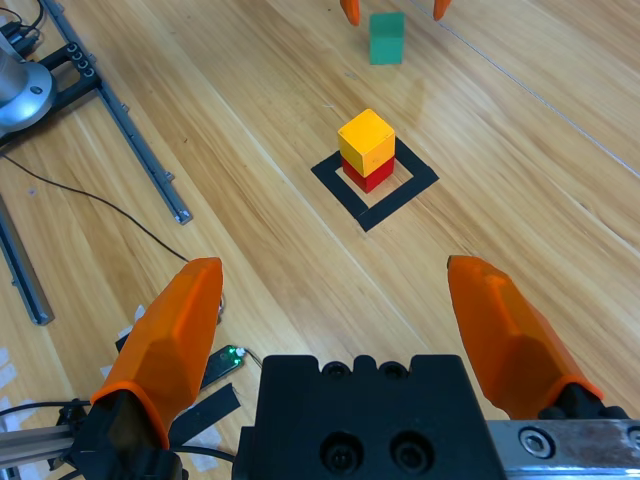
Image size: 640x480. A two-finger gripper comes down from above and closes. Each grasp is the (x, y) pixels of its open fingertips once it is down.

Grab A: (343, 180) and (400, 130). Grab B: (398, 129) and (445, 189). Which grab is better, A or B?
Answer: A

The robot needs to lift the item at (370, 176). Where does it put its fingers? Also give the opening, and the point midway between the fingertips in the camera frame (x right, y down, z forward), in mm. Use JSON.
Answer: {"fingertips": [[337, 125], [393, 179]], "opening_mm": 87, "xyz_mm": [45, -98, 396]}

